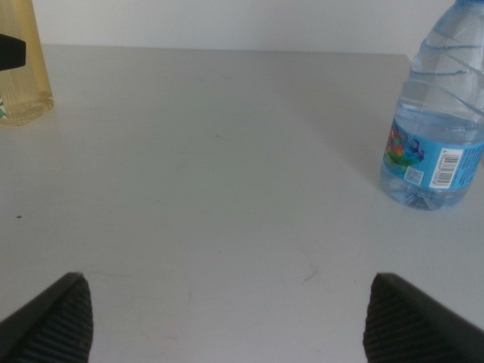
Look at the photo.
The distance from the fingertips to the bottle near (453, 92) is 9.7 in.
